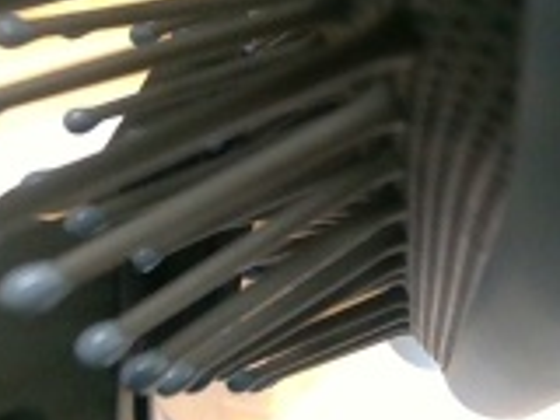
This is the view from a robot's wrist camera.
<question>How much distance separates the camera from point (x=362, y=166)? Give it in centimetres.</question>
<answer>Roughly 6.7 centimetres.</answer>
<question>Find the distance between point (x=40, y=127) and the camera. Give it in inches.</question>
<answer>Roughly 15.2 inches.</answer>
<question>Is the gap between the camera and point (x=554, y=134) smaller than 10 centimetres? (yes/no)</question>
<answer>Yes.</answer>
